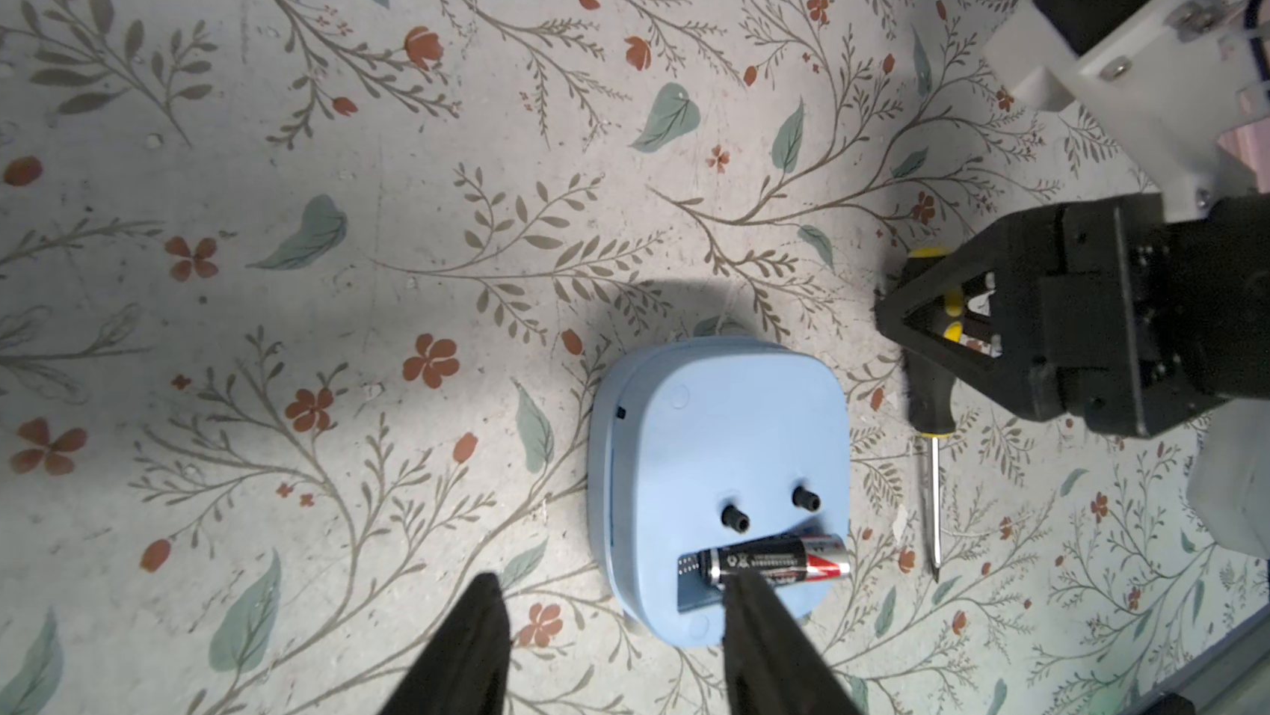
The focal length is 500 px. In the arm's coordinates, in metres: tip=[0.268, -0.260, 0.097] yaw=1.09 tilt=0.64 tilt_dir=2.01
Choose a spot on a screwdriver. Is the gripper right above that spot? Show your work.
Screwdriver: pixel (933, 485)
Spot straight below the gripper: (509, 477)
Gap right in the picture ≈ 0.210 m
Gap up in the picture ≈ -0.027 m
Picture right, in the arm's axes = (cos(yaw), sin(yaw)) = (cos(1.09), sin(1.09)) = (0.462, 0.887)
Picture up, in the arm's axes = (-sin(yaw), cos(yaw)) = (-0.887, 0.462)
Move = gap right * picture right + gap up * picture up = 0.210 * (0.462, 0.887) + (-0.027) * (-0.887, 0.462) = (0.121, 0.174) m
Goal = tip + move = (0.268, -0.260) + (0.121, 0.174) = (0.389, -0.086) m
Length of the move = sqrt(0.121^2 + 0.174^2) = 0.212 m
Lined up (within 0.02 m)? 0.212 >= 0.02, so no
